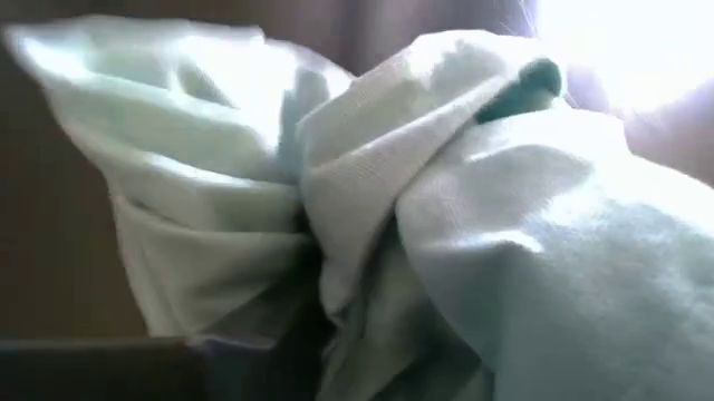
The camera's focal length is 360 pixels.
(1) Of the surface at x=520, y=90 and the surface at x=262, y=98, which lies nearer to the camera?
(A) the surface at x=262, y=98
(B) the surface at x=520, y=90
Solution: B
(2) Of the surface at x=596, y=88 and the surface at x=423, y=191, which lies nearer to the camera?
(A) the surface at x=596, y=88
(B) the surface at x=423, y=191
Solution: B
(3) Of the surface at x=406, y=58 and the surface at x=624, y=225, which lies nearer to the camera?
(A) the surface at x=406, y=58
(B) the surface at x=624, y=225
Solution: B
